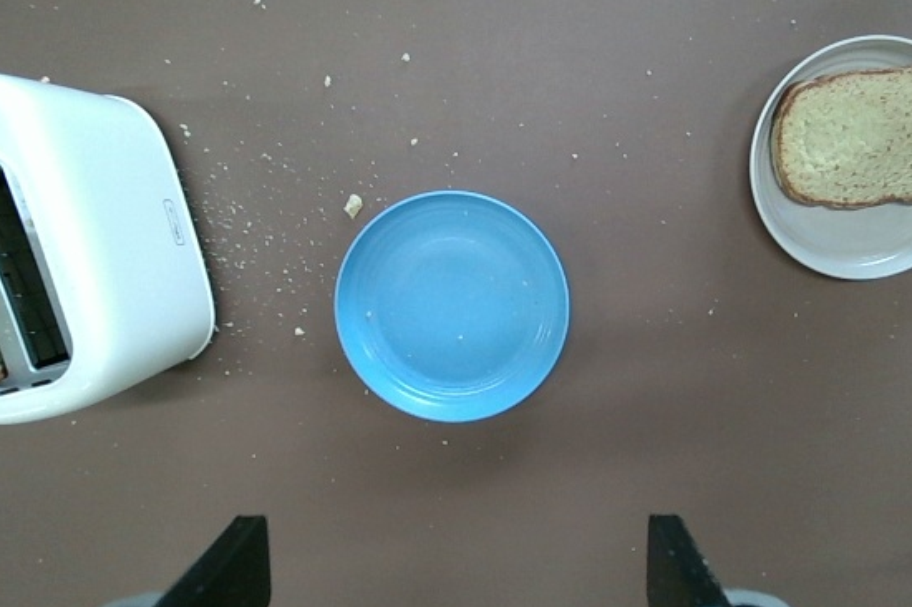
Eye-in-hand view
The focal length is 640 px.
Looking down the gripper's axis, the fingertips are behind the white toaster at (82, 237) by 25 centimeters.
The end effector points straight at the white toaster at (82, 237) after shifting 26 centimeters left and 7 centimeters up.
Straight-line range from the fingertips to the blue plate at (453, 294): 40 centimeters.
